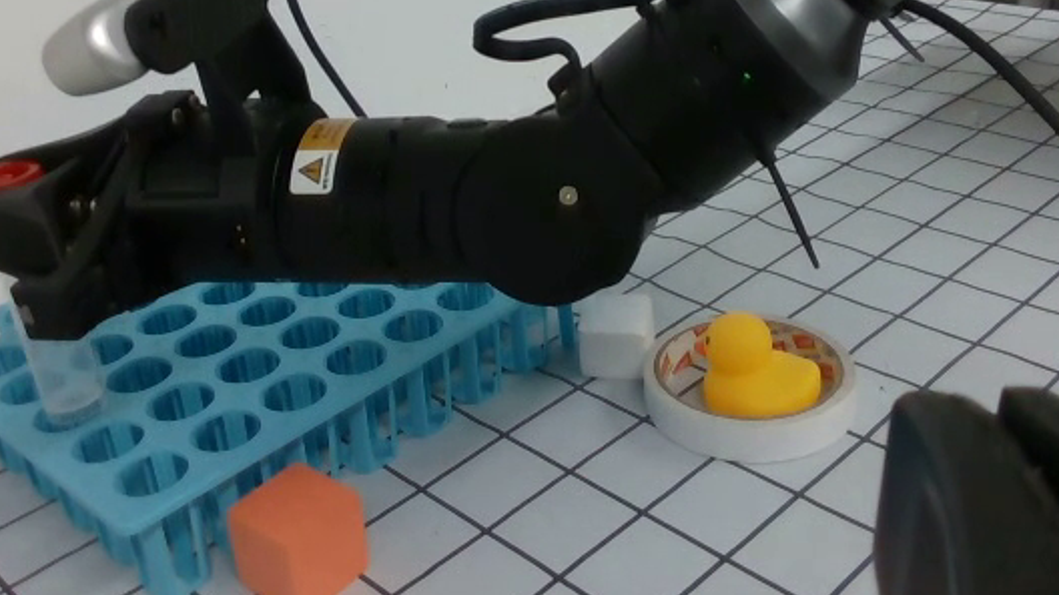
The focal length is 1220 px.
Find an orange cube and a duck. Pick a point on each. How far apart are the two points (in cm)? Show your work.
Orange cube: pixel (299, 549), depth ≈ 43.3 cm
Duck: pixel (755, 379), depth ≈ 52.1 cm
Offset in the image plane ≈ 18.4 cm
Depth offset = 52.1 − 43.3 = 8.8 cm
Straight-line distance = √(offset in the image plane² + depth offset²) = √(18.4² + 8.8²) = 20.4 cm
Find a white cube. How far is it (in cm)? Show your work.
Location: (616, 323)
Edges: (578, 335), (652, 335)
Span in the image = 652 − 578 = 74 px
Real span ≈ 3.4 cm
Depth = focal length × real span ÷ span in the image = 1220 × 3.4 ÷ 74 = 56.1 cm
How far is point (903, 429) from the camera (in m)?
0.109
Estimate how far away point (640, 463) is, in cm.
51.2
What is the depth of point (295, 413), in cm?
48.1
